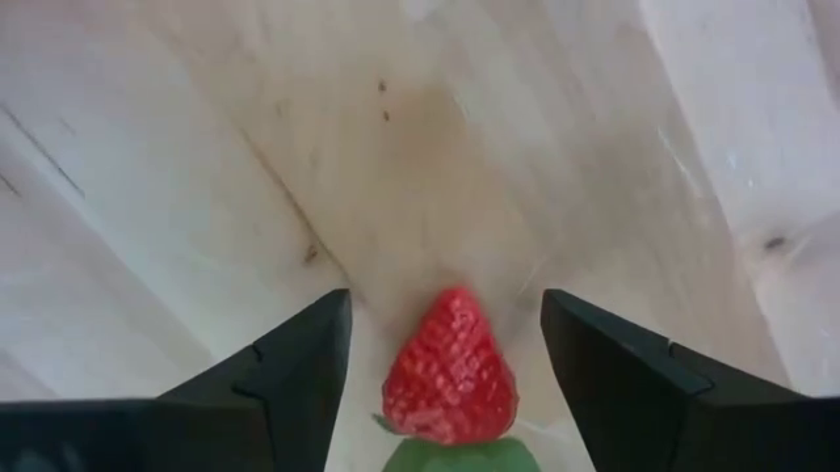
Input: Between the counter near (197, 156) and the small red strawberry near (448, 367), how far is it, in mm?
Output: 77 millimeters.
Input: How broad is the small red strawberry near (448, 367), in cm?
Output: 3.1 centimeters.
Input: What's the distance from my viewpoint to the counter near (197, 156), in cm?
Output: 9.9 centimeters.
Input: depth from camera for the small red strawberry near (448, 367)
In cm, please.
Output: 10.0 centimeters.
